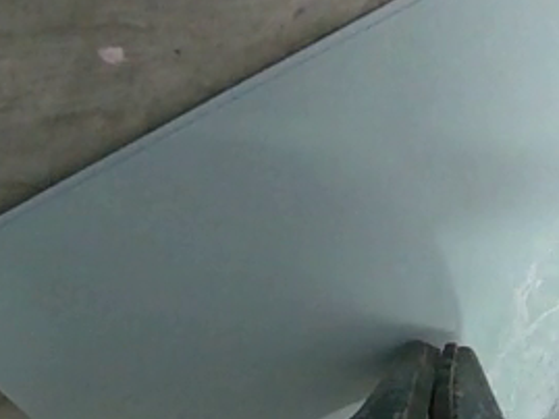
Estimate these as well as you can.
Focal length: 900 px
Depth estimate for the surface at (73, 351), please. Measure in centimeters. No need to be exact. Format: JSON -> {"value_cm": 11}
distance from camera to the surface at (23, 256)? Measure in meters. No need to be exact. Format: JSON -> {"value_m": 0.10}
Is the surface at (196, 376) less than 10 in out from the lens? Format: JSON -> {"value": true}
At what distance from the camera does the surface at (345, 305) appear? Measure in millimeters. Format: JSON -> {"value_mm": 129}
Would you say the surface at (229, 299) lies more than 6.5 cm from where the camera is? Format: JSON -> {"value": true}
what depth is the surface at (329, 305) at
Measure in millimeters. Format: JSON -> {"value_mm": 128}
